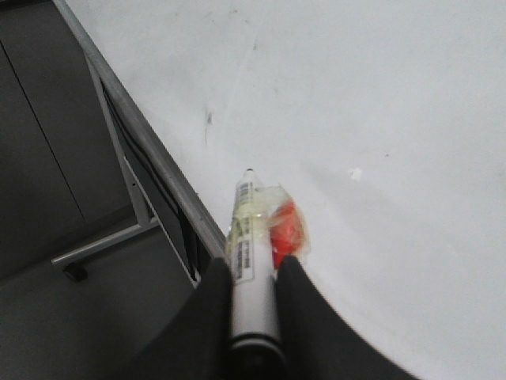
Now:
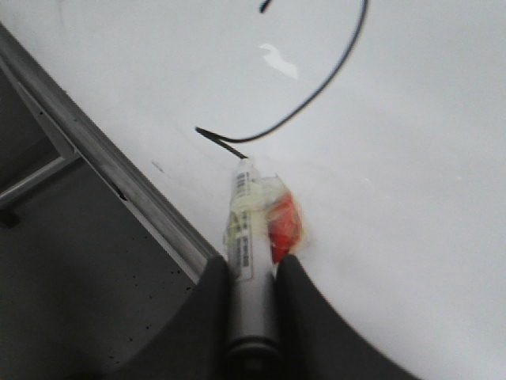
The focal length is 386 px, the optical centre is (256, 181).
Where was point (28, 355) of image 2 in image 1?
out of view
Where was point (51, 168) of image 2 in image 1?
[127, 232]
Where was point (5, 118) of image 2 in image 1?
[104, 183]
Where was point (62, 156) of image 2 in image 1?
[139, 224]
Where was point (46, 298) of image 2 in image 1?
[92, 359]
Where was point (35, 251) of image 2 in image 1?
[93, 309]
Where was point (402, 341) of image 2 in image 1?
out of view
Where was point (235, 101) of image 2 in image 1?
[348, 233]
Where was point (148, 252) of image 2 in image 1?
hidden
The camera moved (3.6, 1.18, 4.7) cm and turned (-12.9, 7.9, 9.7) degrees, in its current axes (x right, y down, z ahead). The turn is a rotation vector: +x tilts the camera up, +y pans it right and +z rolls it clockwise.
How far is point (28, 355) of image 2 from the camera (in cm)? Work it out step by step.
Match in image 1: out of view, so can't triangulate
Depth ≈ 102.6 cm
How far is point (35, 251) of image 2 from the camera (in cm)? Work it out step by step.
Match in image 1: (93, 309)
Lens distortion: small
Corrected for the turn = (93, 309) rotated by (12.9, -7.9, -9.7) degrees = (55, 253)
Parallax in x = 55 − 35 = 20 px
Pixels from centre = 55 − 256 = -201 px
Depth = (focal length × move right − pixels from centre × move ahead) ÷ parallax = (386 × 3.6 − (-201) × 4.7) ÷ 20 = (1389.6 − (-944.7)) ÷ 20 = 2334.3 ÷ 20 = 116.7 cm
